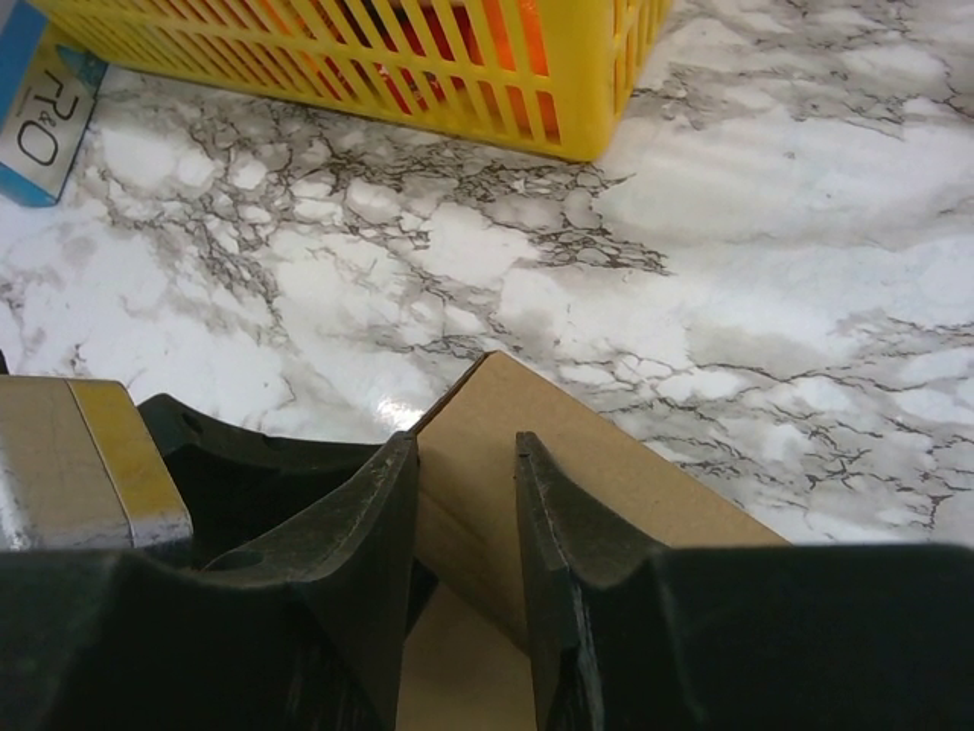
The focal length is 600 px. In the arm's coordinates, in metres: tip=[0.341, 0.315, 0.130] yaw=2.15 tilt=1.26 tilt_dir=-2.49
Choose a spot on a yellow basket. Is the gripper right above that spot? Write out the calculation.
Yellow basket: pixel (528, 75)
Going straight down, the gripper lands at: (471, 451)
Offset right in the picture ≈ 0.015 m
Offset up in the picture ≈ 0.163 m
Picture right, in the arm's axes = (cos(yaw), sin(yaw)) = (cos(2.15), sin(2.15)) = (-0.547, 0.837)
Picture up, in the arm's axes = (-sin(yaw), cos(yaw)) = (-0.837, -0.547)
Move = offset right * picture right + offset up * picture up = 0.015 * (-0.547, 0.837) + 0.163 * (-0.837, -0.547) = (-0.145, -0.077) m
New position = tip + move = (0.341, 0.315) + (-0.145, -0.077) = (0.196, 0.238) m
Length of the move = sqrt((-0.145)^2 + (-0.077)^2) = 0.164 m
Lined up (within 0.02 m)? 0.164 >= 0.02, so no
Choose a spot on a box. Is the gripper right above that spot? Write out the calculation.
Box: pixel (49, 76)
Going straight down, the gripper lands at: (471, 451)
Offset right in the picture ≈ -0.311 m
Offset up in the picture ≈ 0.294 m
Picture right, in the arm's axes = (cos(yaw), sin(yaw)) = (cos(2.15), sin(2.15)) = (-0.547, 0.837)
Picture up, in the arm's axes = (-sin(yaw), cos(yaw)) = (-0.837, -0.547)
Move = offset right * picture right + offset up * picture up = -0.311 * (-0.547, 0.837) + 0.294 * (-0.837, -0.547) = (-0.076, -0.421) m
New position = tip + move = (0.341, 0.315) + (-0.076, -0.421) = (0.265, -0.106) m
Length of the move = sqrt((-0.076)^2 + (-0.421)^2) = 0.428 m
Lined up (within 0.02 m)? 0.428 >= 0.02, so no
